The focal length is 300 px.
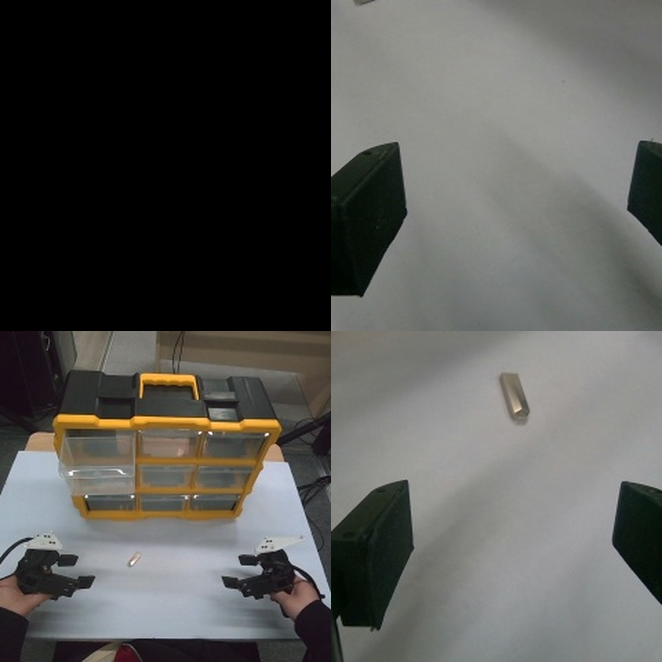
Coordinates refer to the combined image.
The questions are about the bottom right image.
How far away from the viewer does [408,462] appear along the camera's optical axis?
0.160 metres

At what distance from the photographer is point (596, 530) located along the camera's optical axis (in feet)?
0.596

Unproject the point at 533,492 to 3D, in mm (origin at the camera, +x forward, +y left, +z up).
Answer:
(178, -21, 2)

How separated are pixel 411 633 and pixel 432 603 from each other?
0.60 inches

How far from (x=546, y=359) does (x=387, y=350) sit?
118 mm

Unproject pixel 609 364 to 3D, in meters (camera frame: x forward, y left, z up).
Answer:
(0.254, -0.094, 0.110)

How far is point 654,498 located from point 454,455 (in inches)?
4.36

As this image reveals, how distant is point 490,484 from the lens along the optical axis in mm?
171

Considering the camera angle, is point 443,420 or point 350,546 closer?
point 350,546

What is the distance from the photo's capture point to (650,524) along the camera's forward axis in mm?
87

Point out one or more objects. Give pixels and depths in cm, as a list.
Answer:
- pin (515, 396): 19.9 cm

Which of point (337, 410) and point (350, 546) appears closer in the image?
point (350, 546)

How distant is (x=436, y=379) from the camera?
0.188 meters

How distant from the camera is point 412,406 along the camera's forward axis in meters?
0.175

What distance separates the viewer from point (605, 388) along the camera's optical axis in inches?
9.43

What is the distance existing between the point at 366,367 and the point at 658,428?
0.217 m

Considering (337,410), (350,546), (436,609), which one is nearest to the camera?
(350,546)

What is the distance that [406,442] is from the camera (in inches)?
6.46
